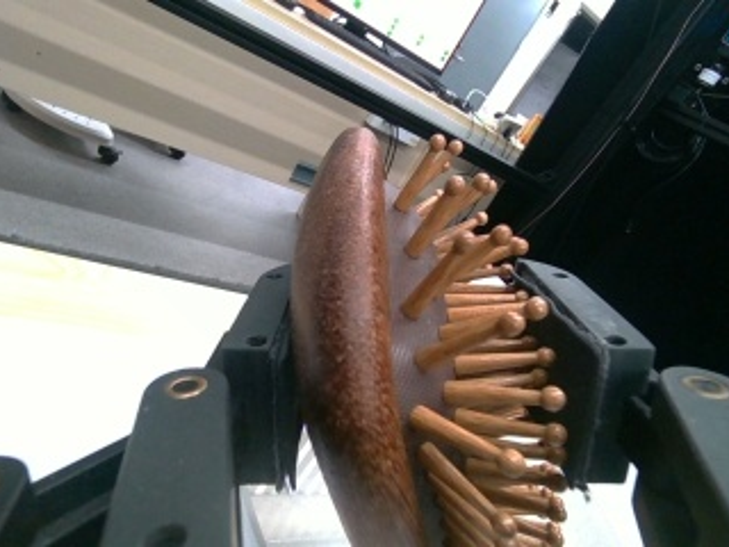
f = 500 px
(1) From where the camera is, is the bristle pegs @ (481, 343) the more distant one compared to pixel (238, 121)? (Y/N)
Solution: N
(2) how far away is pixel (165, 235) from pixel (274, 44)
Roughly is fine. Reply in plain English.
Solution: Around 80 centimetres.
(3) In the actual world, the bristle pegs @ (481, 343) are how far from pixel (238, 121)? Roughly is fine. Reply in plain English.
Solution: They're about 131 centimetres apart.
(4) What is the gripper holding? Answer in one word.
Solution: Hairbrush
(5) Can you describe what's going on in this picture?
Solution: A dark gripper is holding up a wooden hairbrush with a glossy reddish-brown back and lots of round-tipped wooden pegs. Behind it there is a bright white surface on one side, a grey floor, and a desk with a lit monitor. The right side of the background is mostly black.
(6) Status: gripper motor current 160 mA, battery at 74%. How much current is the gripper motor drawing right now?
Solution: The gripper motor is drawing 160 mA.
(7) Which sits in front relative to the camera, pixel (165, 235) or pixel (48, 347)? Reply in plain English.
Solution: Pixel (48, 347) is nearer the lens.
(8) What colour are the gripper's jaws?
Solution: Dark grey, almost black
